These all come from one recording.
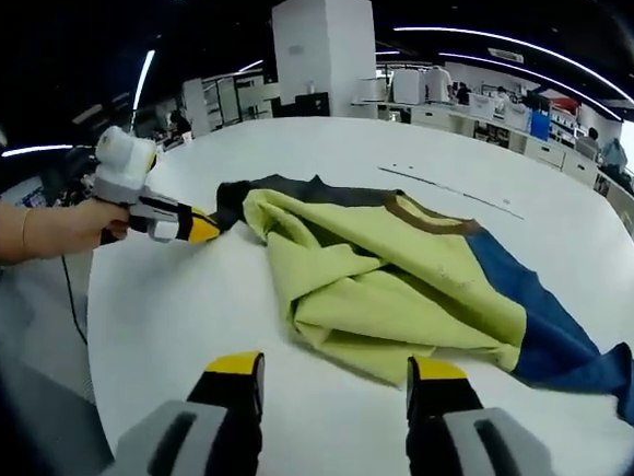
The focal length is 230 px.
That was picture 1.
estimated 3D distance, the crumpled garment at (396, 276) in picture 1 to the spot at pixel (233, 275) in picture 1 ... 6.3 inches.
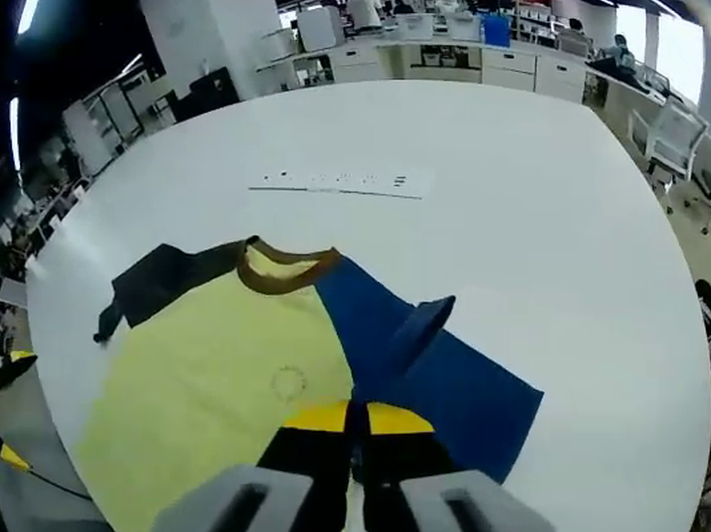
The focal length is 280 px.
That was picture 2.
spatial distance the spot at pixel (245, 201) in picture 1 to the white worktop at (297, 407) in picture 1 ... 9.1 inches.
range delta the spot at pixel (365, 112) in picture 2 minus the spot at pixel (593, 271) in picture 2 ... 13.3 inches.
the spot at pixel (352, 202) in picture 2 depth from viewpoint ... 14.3 inches.
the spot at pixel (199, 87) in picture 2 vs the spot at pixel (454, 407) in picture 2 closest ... The spot at pixel (454, 407) in picture 2.
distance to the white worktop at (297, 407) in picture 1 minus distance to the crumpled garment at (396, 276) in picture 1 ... -2.4 inches.
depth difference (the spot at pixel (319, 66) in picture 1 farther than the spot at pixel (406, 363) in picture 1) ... 80.3 inches.
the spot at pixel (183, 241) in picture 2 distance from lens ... 15.5 inches.
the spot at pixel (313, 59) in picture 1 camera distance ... 85.1 inches.
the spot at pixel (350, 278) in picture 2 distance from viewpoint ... 10.9 inches.
